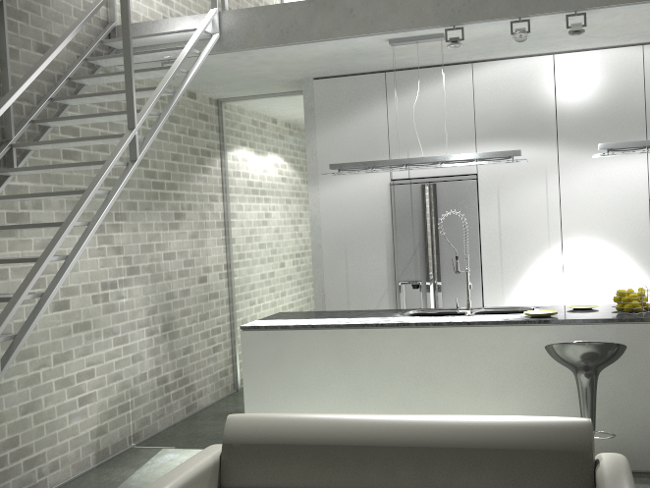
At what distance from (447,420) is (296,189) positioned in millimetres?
4809

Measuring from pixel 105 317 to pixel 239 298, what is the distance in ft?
8.17

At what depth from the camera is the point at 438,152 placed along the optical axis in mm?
7633

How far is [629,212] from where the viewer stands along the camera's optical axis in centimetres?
723

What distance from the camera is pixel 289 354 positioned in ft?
19.9

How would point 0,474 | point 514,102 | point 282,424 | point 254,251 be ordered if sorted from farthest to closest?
point 254,251 > point 514,102 > point 0,474 > point 282,424

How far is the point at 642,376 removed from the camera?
17.9 ft

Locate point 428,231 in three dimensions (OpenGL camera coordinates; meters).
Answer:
(0.90, 0.11, -7.62)

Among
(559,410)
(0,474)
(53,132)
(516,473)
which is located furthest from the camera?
(53,132)

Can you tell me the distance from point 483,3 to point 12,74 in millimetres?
3172

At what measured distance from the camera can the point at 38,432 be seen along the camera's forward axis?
18.4 feet

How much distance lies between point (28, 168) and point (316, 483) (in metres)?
2.49

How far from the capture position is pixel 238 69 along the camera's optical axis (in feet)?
23.9

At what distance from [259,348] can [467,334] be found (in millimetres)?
1457

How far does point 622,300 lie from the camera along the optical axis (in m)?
5.73

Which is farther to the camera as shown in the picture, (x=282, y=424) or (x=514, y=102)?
(x=514, y=102)

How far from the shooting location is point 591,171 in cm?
730

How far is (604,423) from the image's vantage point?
217 inches

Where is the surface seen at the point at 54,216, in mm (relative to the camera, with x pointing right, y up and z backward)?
(-1850, 188, -5914)

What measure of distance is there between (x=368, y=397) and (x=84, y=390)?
2.03 meters

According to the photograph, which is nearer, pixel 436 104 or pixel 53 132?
pixel 53 132

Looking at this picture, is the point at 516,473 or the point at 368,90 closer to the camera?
the point at 516,473

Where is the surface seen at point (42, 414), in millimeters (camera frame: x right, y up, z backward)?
(-1856, -1123, -5665)
